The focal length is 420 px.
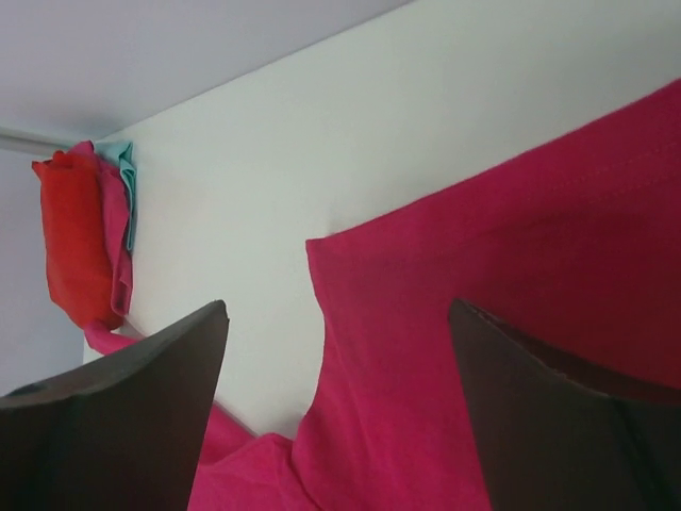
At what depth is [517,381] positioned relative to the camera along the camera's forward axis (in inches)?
3.71

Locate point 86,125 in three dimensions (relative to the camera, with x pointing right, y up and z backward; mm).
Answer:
(-315, 168, -508)

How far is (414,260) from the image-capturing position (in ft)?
0.523

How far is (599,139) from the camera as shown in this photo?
11.3 centimetres

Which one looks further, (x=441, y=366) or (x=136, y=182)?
(x=136, y=182)

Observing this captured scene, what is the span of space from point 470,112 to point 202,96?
25.1 cm

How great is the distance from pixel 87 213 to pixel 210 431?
0.947 ft

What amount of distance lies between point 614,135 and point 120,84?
368mm

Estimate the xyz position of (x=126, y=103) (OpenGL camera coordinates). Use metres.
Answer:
(-0.210, 0.153, -0.401)

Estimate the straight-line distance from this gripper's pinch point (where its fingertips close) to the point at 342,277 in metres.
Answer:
0.036

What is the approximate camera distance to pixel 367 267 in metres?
0.176

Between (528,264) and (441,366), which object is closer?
(528,264)

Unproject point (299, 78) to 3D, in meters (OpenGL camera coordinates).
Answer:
(-0.024, 0.102, -0.231)

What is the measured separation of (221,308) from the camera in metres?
0.142

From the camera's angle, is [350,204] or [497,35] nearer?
[497,35]

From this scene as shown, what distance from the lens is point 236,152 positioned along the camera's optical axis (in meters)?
0.283

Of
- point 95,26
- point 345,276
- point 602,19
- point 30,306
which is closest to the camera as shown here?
point 602,19

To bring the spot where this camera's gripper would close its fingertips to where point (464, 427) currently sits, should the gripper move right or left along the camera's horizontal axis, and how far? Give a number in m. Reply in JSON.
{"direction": "right", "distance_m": 0.043}

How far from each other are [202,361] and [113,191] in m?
0.391

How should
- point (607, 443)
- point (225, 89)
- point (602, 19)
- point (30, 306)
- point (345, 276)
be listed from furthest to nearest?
point (30, 306)
point (225, 89)
point (345, 276)
point (602, 19)
point (607, 443)

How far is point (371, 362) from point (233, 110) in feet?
0.682

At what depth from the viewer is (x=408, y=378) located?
0.159 m

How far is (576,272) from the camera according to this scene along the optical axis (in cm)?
11.6

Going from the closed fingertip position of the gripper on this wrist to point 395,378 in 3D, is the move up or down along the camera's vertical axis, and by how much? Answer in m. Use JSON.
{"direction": "down", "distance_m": 0.029}

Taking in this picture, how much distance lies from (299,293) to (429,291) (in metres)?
0.091

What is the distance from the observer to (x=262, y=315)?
25.3 cm

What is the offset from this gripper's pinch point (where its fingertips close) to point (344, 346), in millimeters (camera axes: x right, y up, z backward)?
(2, -20, -32)
